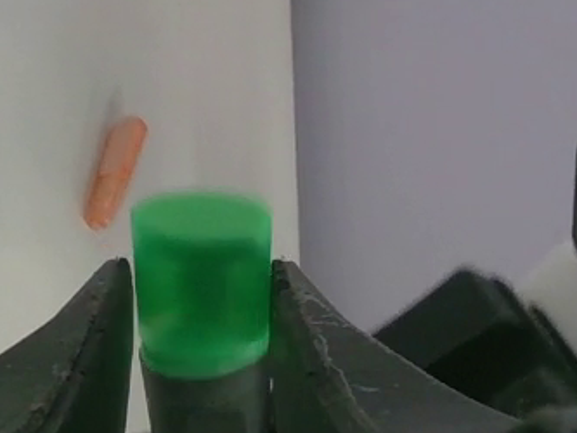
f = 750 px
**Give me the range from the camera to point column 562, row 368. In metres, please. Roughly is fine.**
0.19

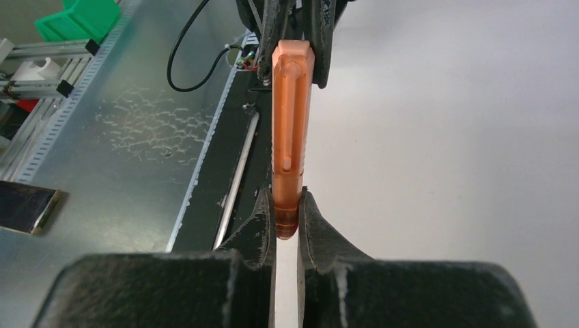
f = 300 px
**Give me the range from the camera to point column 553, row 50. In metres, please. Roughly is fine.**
0.40

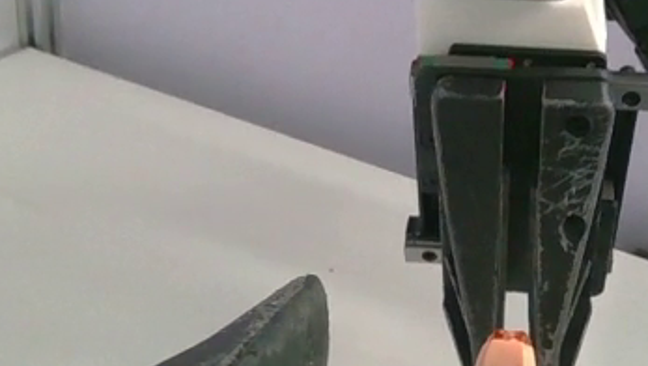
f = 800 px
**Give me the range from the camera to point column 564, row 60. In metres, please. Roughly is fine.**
0.24

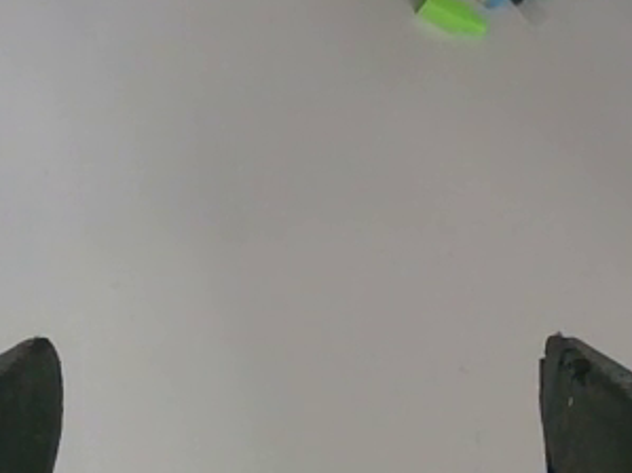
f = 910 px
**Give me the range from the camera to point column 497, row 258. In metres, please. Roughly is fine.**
0.43

